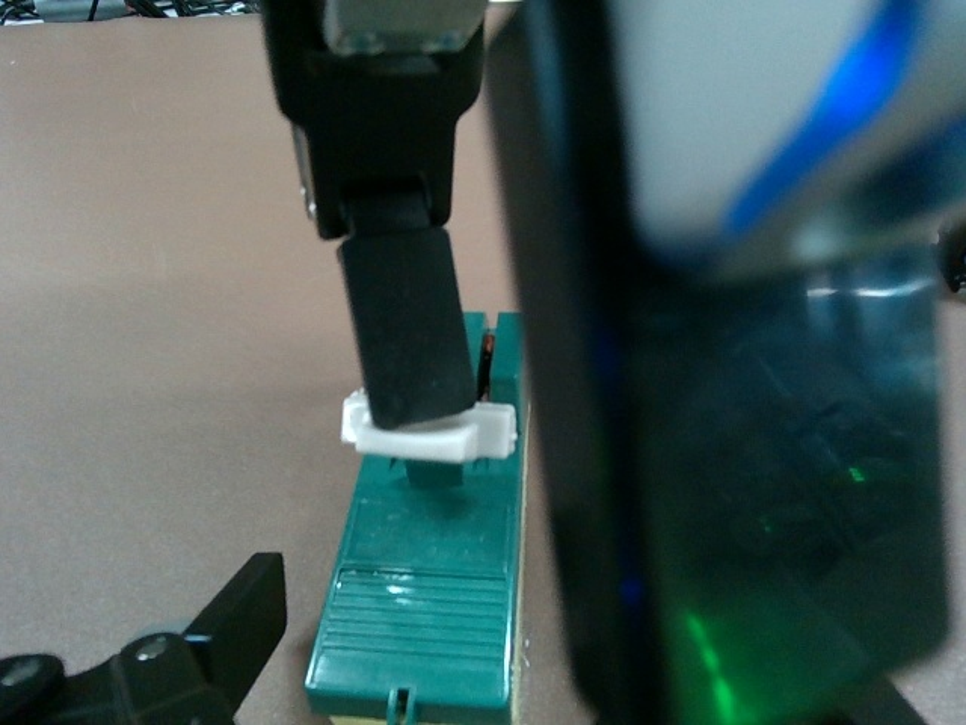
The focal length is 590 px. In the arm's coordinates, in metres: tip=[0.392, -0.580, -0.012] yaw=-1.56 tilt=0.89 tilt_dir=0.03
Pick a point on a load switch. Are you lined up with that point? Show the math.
Load switch: pixel (424, 589)
Going straight down, the gripper lands at: (451, 590)
Error right in the image ≈ -0.002 m
Error up in the image ≈ -0.017 m
Image right, in the arm's axes = (cos(yaw), sin(yaw)) = (cos(-1.56), sin(-1.56)) = (0.011, -1.000)
Image up, in the arm's axes = (-sin(yaw), cos(yaw)) = (1.000, 0.011)
Move = error right × image right + error up × image up = -0.002 × (0.011, -1.000) + (-0.017) × (1.000, 0.011) = (-0.017, 0.002) m
New position = tip + move = (0.392, -0.580) + (-0.017, 0.002) = (0.375, -0.578) m
Length of the move = √((-0.017)² + 0.002²) = 0.017 m
Lined up (within 0.02 m)? 0.017 < 0.02, so yes
